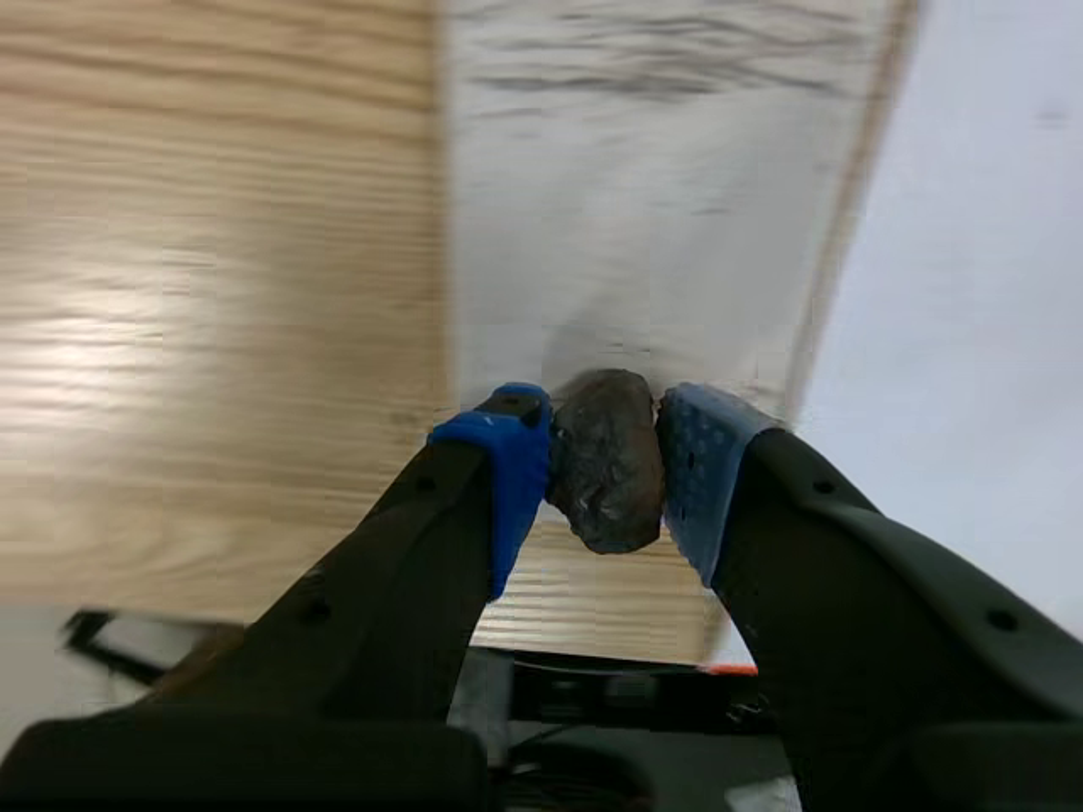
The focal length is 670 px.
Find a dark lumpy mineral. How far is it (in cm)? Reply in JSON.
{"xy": [606, 481], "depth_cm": 12.7}
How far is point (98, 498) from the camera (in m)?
0.146
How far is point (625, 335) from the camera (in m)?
0.119
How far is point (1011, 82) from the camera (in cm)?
9.7
